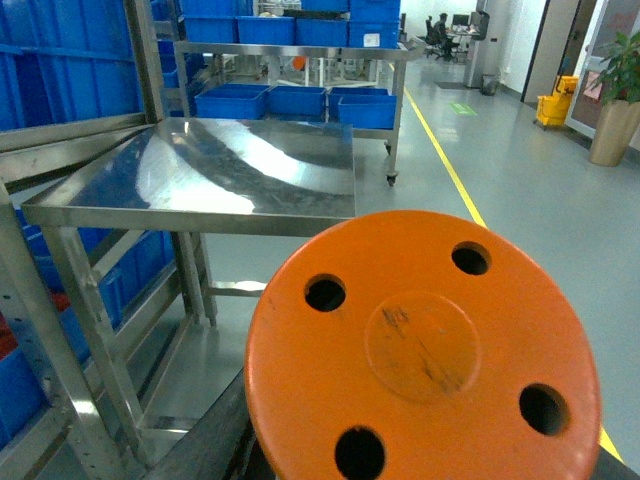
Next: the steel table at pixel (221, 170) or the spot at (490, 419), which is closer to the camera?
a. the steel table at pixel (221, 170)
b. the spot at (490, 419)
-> b
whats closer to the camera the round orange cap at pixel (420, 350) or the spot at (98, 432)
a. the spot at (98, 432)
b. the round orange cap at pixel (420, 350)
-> b
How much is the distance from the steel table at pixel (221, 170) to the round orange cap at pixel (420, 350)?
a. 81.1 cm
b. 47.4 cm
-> a
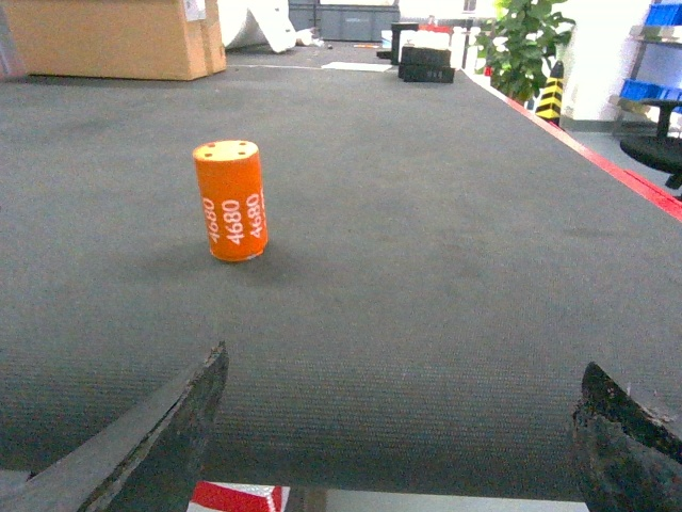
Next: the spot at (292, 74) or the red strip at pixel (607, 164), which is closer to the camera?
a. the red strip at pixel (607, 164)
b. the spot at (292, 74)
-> a
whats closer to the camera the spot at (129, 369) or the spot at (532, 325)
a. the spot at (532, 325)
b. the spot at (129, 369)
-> b
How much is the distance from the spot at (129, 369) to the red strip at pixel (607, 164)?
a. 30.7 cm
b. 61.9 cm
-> b
